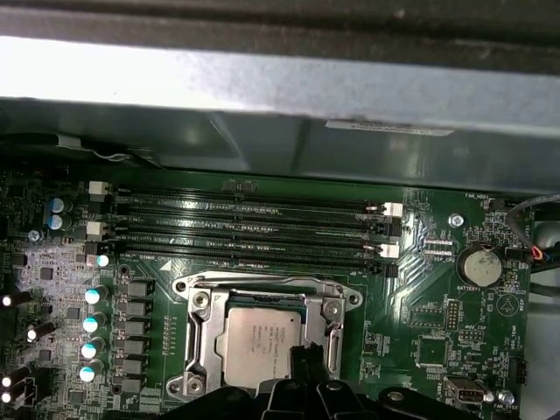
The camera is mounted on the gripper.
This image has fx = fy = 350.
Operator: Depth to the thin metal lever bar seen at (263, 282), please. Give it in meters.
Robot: Maybe 0.185 m.
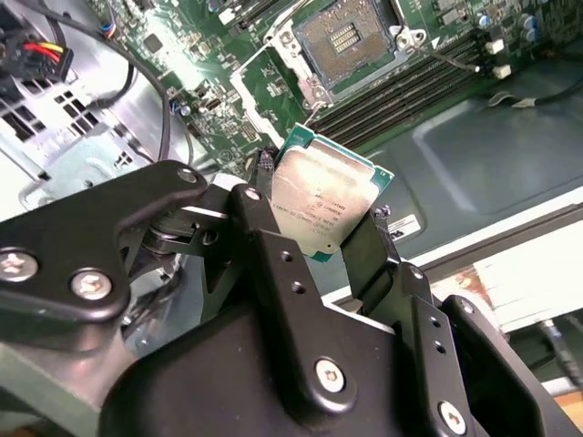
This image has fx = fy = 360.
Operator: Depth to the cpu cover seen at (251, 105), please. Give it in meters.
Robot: Maybe 0.237 m.
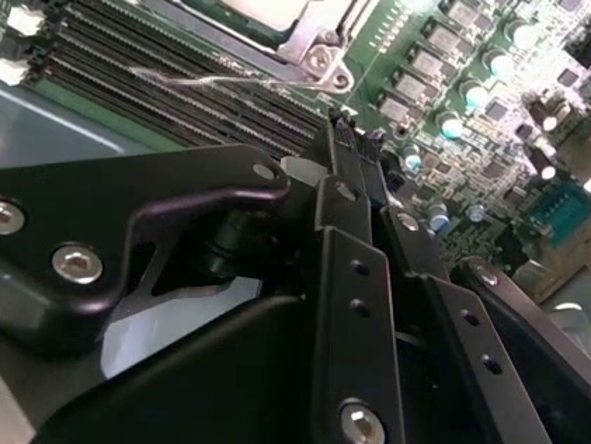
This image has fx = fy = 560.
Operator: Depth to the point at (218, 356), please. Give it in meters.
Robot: Maybe 0.077 m.
